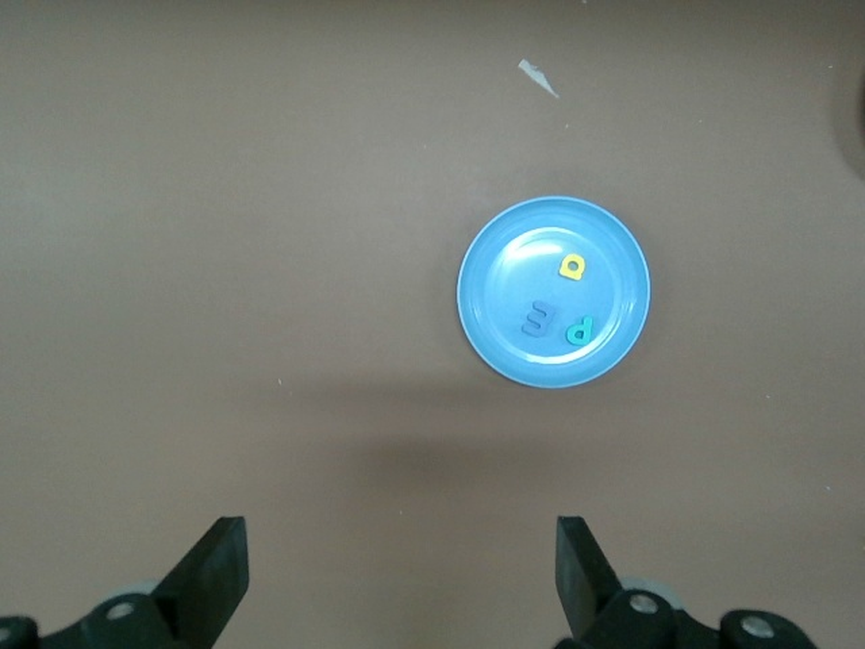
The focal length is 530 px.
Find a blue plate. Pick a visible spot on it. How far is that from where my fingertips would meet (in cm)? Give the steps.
Where the fingertips would meet: pixel (403, 528), depth ~ 16.4 cm
Blue plate: pixel (554, 273), depth ~ 55.1 cm
Forward = object depth - fingertip depth = 55.1 - 16.4 = 38.7 cm
Right of the fingertips ~ 13.4 cm
Down from the fingertips ~ -12.2 cm
Distance = sqrt(forward**2 + right**2 + down**2) = sqrt(38.7**2 + 13.4**2 + (-12.2)**2) = 42.7 cm
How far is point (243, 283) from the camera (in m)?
0.57
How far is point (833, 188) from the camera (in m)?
0.54
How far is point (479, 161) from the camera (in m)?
0.55
